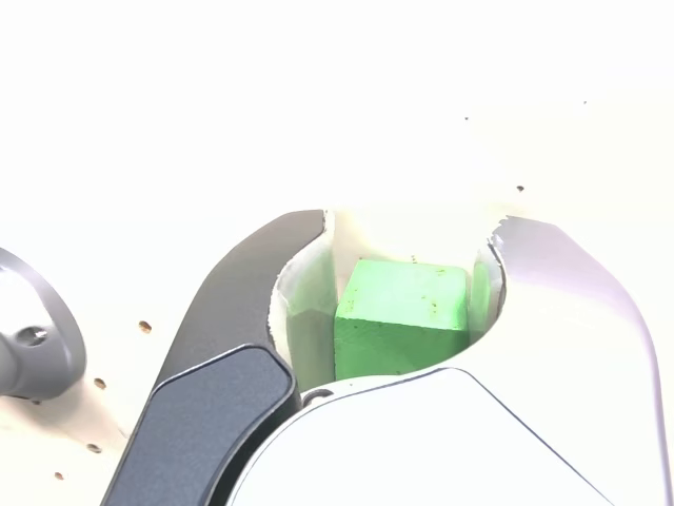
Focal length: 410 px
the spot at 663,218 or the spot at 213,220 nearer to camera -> the spot at 663,218
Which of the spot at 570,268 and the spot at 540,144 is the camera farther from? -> the spot at 540,144
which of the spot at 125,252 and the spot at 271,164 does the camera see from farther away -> the spot at 125,252
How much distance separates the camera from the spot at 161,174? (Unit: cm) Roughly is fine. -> 18 cm
